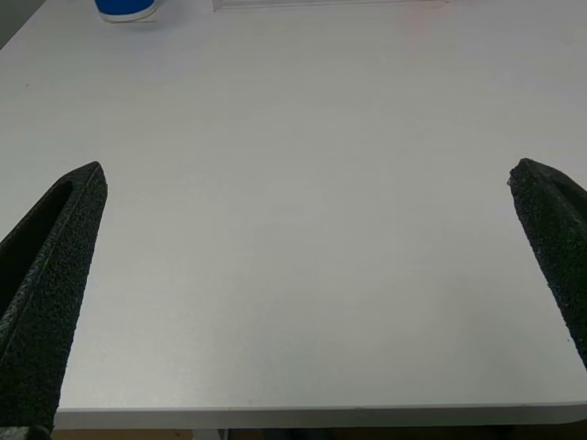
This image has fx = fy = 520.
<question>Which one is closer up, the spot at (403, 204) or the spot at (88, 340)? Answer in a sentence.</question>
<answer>Between the spot at (403, 204) and the spot at (88, 340), the lens is nearest to the spot at (88, 340).</answer>
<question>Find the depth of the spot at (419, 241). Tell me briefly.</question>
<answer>The spot at (419, 241) is at a depth of 29.5 centimetres.</answer>
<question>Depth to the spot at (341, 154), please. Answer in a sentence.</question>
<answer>From the viewpoint of this photo, the spot at (341, 154) is 35.4 centimetres away.</answer>
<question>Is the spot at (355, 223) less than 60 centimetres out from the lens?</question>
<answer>Yes.</answer>
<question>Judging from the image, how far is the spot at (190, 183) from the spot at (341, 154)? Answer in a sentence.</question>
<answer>Taking depth into account, the spot at (190, 183) and the spot at (341, 154) are 10.5 centimetres apart.</answer>
